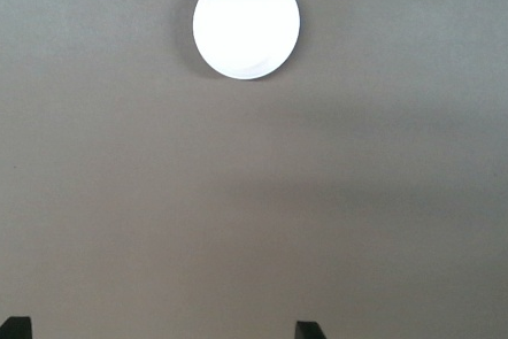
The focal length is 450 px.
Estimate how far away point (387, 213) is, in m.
0.598
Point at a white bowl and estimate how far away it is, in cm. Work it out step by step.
Location: (246, 15)
Edges: (193, 23), (299, 23)
Size in the image = 299 − 193 = 106 px
Actual size ≈ 12.4 cm
Distance = focal length × actual size / size in the image = 450 × 12.4 / 106 = 52.6 cm
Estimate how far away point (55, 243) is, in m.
0.626
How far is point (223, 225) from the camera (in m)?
0.610
